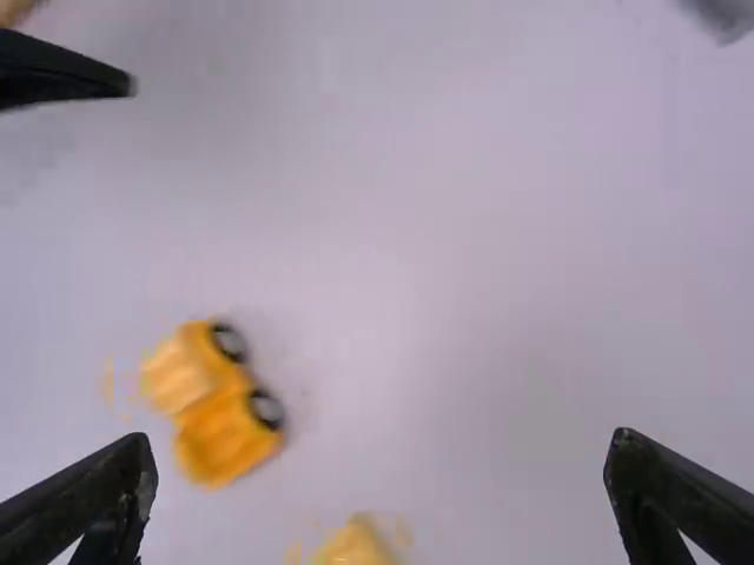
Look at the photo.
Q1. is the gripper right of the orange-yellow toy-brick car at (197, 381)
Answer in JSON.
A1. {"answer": true}

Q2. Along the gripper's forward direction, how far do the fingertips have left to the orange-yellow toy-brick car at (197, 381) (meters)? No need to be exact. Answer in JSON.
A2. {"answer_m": 0.14}

